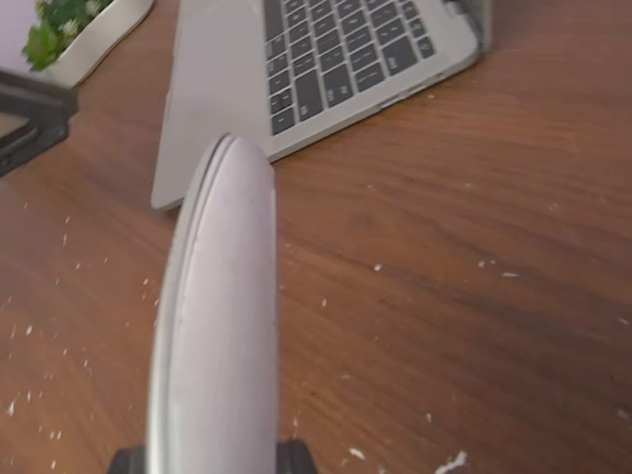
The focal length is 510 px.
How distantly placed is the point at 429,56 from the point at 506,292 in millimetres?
126

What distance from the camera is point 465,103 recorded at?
263mm

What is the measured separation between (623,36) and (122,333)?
0.273 meters

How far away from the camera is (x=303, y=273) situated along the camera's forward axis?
0.252 metres

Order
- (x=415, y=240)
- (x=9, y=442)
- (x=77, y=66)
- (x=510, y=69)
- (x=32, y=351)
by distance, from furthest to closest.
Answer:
(x=77, y=66) → (x=32, y=351) → (x=9, y=442) → (x=510, y=69) → (x=415, y=240)

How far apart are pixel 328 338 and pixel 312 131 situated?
0.370 feet

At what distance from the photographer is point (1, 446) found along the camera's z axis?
0.940 feet

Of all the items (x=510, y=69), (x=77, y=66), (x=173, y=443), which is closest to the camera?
(x=173, y=443)

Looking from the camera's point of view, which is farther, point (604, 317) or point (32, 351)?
point (32, 351)

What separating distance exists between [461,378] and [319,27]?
225mm

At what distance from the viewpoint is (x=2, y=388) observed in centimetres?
31.4

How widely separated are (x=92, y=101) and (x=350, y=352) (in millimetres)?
410

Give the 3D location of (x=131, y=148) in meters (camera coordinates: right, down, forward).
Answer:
(-0.150, -0.067, 0.393)

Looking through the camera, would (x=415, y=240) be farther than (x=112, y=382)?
No

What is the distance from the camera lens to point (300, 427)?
21.6 cm

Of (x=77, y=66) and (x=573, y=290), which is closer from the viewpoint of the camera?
(x=573, y=290)

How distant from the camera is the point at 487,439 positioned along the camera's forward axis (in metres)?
0.189

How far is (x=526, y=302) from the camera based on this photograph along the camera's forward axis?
8.07 inches

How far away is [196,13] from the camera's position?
0.456m

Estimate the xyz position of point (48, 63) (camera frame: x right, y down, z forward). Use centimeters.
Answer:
(-30.6, -18.7, 52.6)

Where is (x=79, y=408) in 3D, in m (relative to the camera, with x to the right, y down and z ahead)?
(-0.131, 0.090, 0.273)

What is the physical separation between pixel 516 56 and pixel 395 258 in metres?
0.109

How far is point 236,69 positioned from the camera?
0.362 metres
